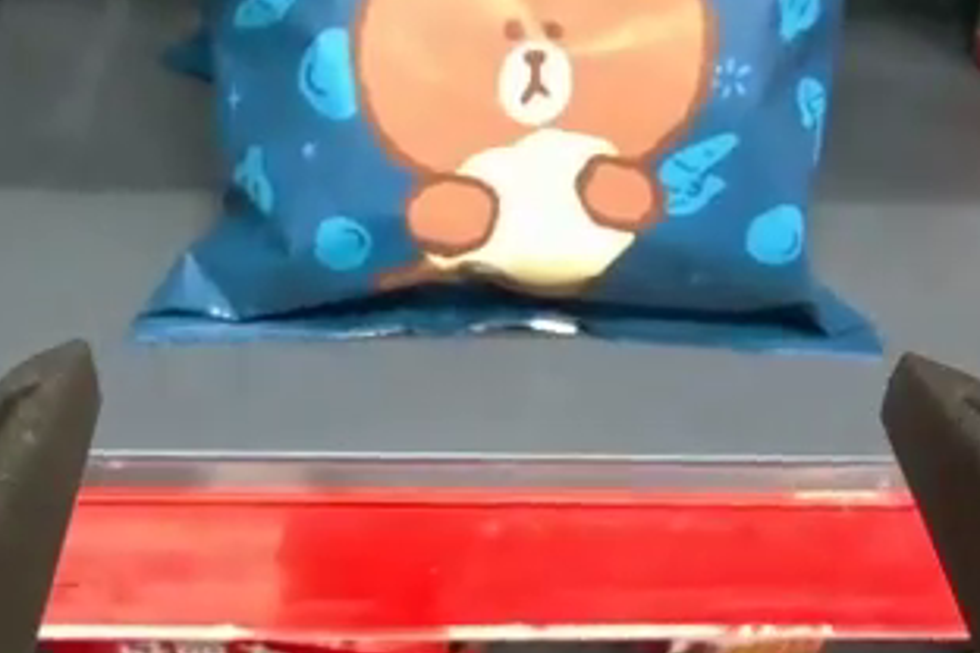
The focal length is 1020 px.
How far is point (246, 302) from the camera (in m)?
0.28
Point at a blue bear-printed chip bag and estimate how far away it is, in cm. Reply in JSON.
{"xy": [526, 23], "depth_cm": 25.0}
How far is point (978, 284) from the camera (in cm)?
32.8
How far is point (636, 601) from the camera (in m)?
0.27
